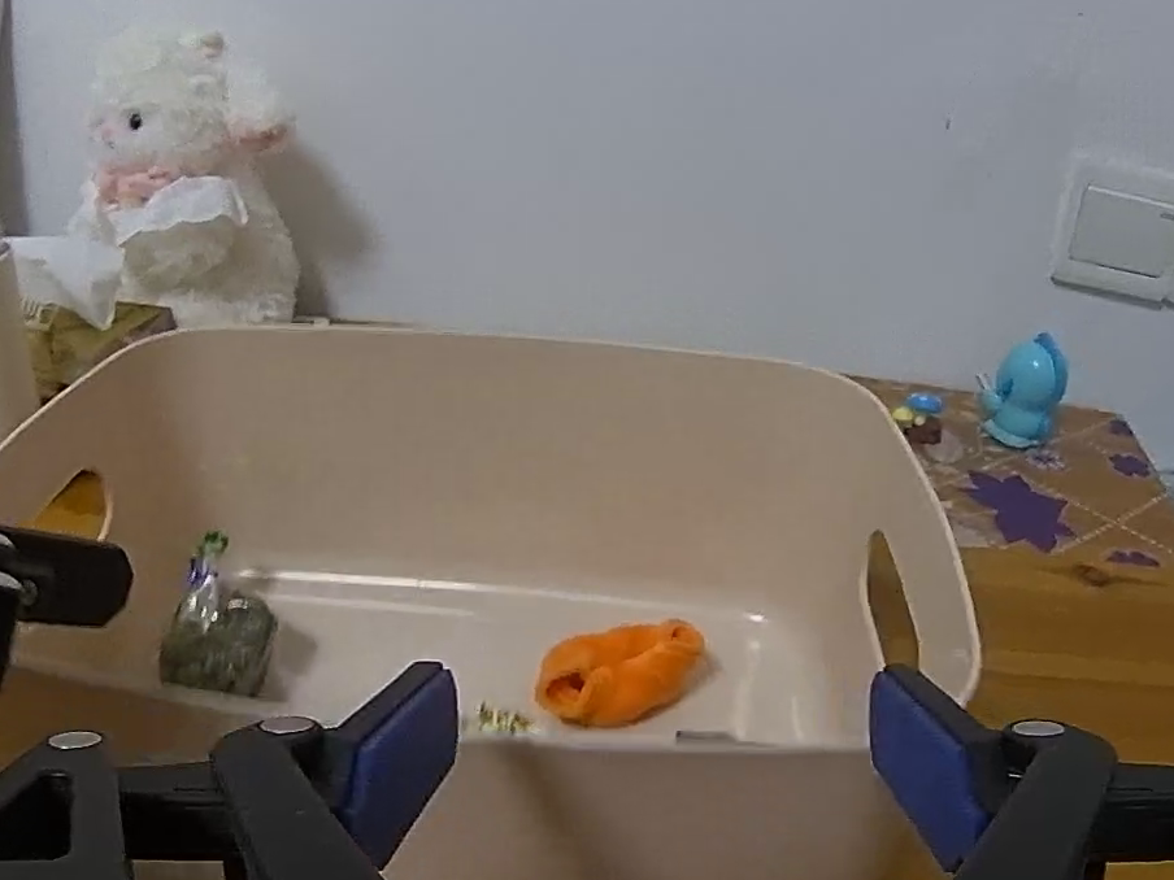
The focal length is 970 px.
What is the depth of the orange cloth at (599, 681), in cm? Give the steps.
Real size ≈ 6.7 cm
Opposite edges: (533, 697), (708, 656)
Apparent size = √((708 − 533)² + (697 − 656)²) = 180 px
Depth = focal length × real size / apparent size = 970 × 6.7 / 180 = 36.1 cm
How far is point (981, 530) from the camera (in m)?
0.504
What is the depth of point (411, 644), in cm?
38.0
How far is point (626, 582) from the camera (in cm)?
41.0
